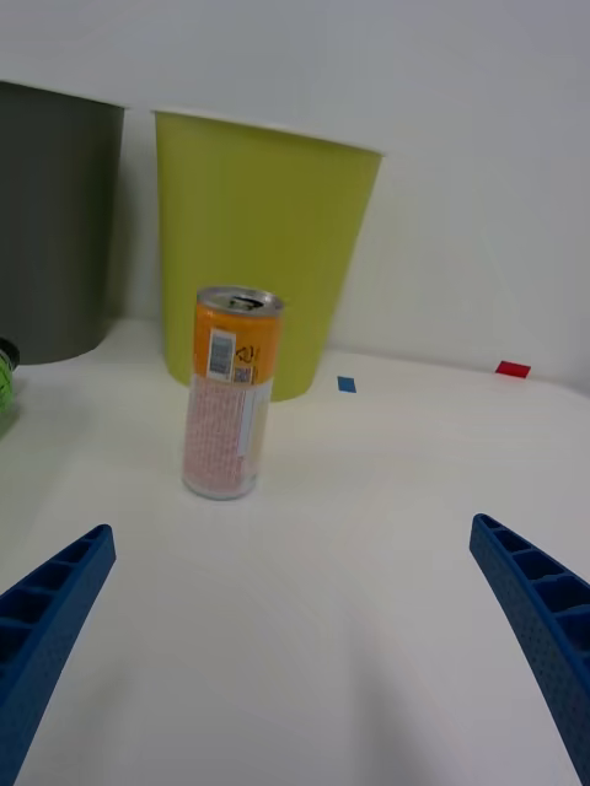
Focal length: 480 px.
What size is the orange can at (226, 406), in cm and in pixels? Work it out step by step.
Real span ≈ 13.8 cm
Edges: (216, 497), (241, 287)
Apparent span = √((241 - 216)² + (497 - 287)²) = 211 px
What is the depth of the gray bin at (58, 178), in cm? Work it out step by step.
Real span ≈ 22.5 cm
Edges: (62, 95), (62, 359)
Apparent span = 359 - 95 = 264 px
Depth = focal length · real span / apparent span = 480 · 22.5 / 264 = 40.9 cm
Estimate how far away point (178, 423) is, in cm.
40.3
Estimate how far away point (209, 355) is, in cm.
27.5
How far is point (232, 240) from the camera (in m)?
0.38
